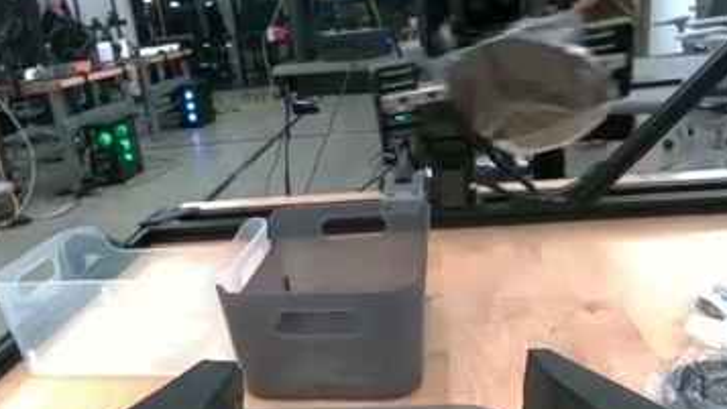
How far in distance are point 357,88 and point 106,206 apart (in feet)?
10.131

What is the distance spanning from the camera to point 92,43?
4920 mm

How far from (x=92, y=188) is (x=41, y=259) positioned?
438.0cm

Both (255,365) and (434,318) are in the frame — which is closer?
(255,365)

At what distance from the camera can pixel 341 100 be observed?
4.685 feet

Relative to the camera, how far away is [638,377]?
1.453ft

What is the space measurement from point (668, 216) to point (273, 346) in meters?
0.495

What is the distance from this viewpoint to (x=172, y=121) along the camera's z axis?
5.756 m

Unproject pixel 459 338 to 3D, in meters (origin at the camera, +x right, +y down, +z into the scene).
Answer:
(0.074, 0.106, 0.515)

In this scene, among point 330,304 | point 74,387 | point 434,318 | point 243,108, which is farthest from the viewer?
point 243,108

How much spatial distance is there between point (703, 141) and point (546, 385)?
3963mm

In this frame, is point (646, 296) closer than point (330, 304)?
No

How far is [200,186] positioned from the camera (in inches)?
165.29

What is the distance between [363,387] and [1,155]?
480.3 cm

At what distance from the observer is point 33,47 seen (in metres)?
4.472

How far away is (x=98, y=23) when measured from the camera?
5.107 meters

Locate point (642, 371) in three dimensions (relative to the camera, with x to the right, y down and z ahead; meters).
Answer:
(0.187, 0.113, 0.448)

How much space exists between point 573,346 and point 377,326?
6.40 inches

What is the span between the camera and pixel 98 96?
503.0 cm

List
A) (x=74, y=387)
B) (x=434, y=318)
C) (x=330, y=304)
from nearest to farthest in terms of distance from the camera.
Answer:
1. (x=330, y=304)
2. (x=74, y=387)
3. (x=434, y=318)

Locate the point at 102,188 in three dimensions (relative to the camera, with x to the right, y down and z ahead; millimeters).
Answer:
(-1847, -113, 4569)

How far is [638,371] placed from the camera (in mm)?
448
